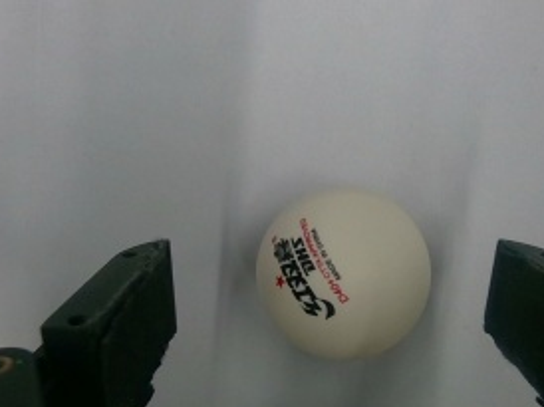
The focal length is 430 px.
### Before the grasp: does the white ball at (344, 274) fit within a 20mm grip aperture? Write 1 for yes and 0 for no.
0

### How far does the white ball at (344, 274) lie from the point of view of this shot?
89mm.

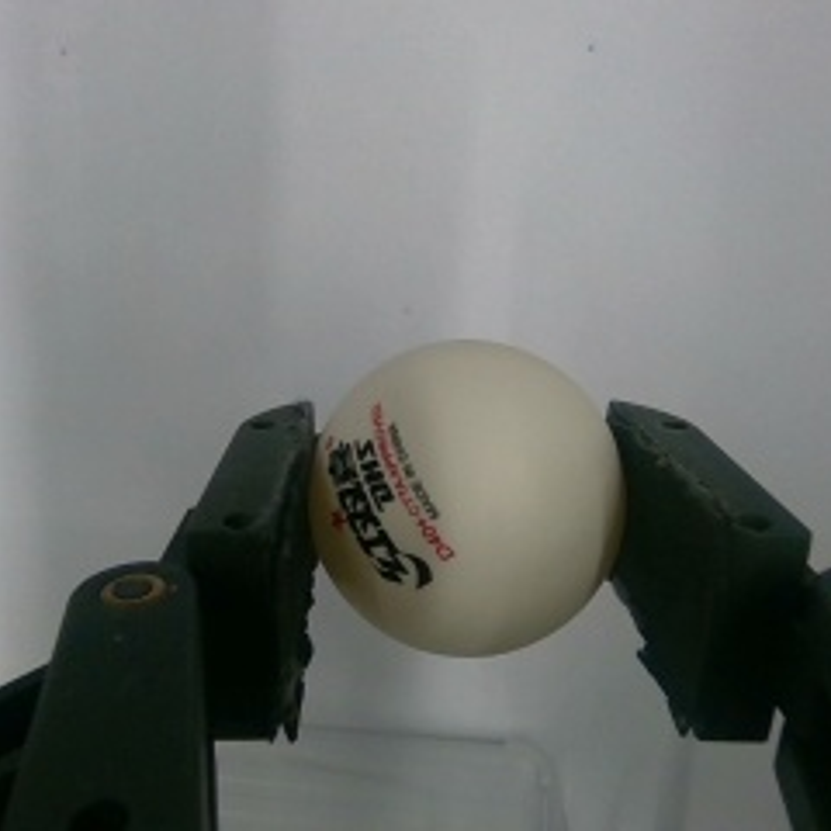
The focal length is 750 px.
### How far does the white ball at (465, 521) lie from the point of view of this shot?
75mm.

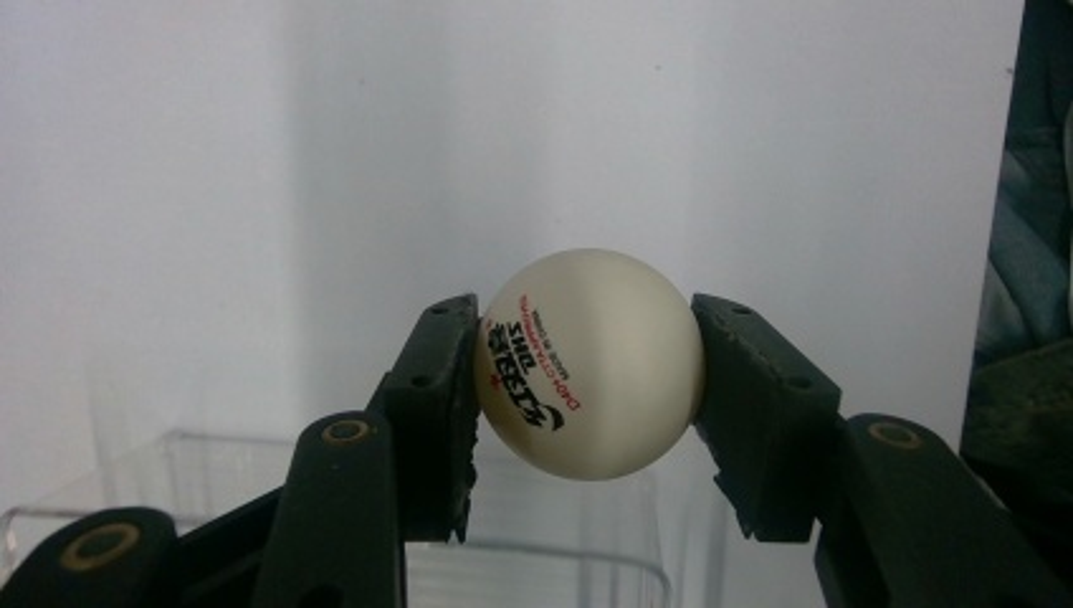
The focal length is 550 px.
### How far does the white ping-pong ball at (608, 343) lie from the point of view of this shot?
76mm.

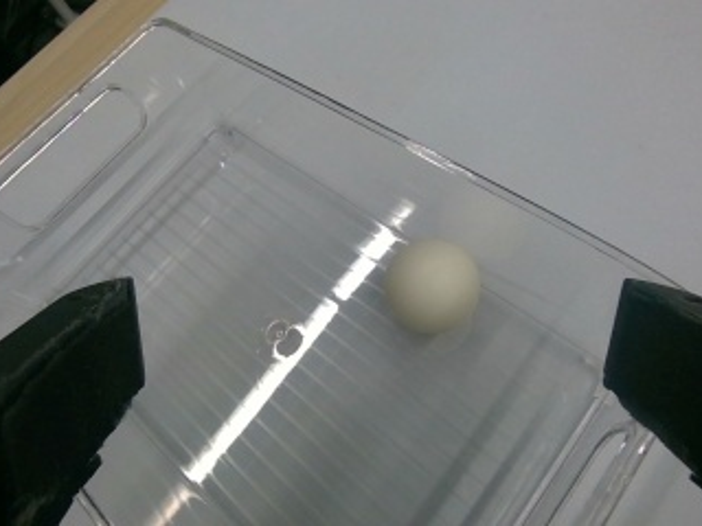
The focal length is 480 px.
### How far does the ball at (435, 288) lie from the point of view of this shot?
201mm.

